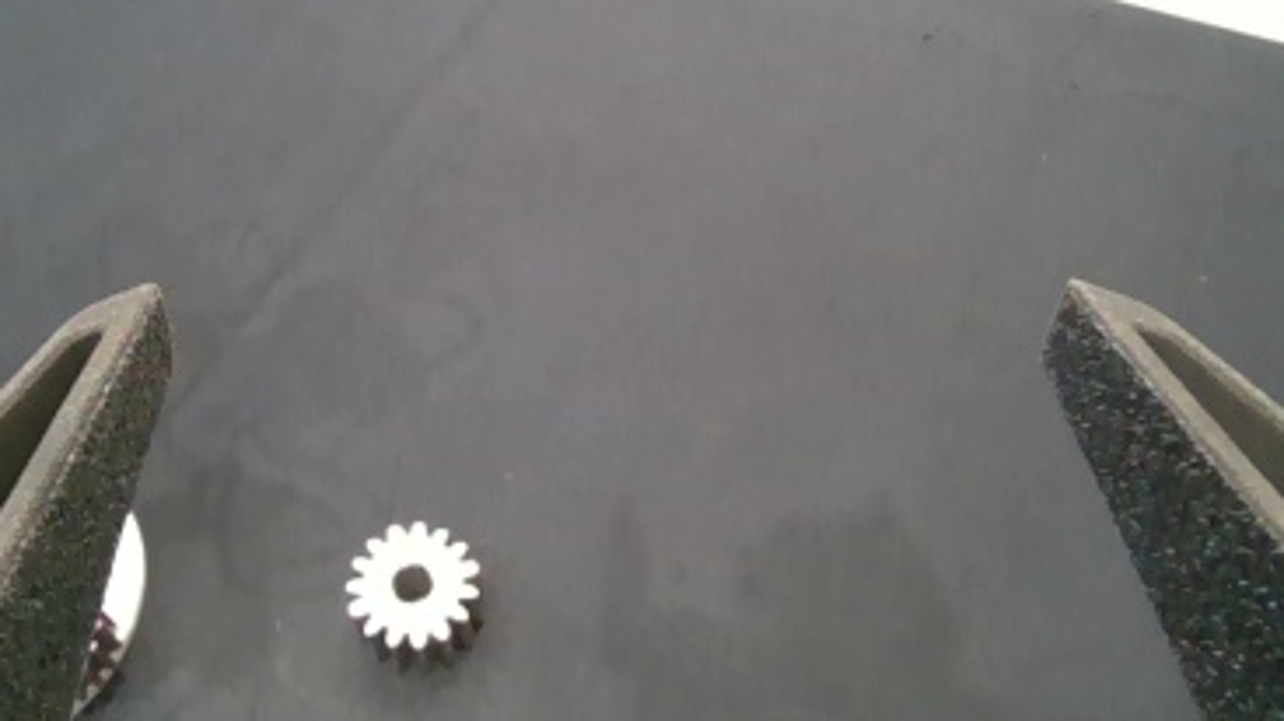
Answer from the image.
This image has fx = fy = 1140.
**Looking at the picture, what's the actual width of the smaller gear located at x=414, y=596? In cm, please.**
I'd estimate 5.0 centimeters.

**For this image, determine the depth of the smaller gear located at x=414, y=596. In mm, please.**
About 453 millimeters from the camera.

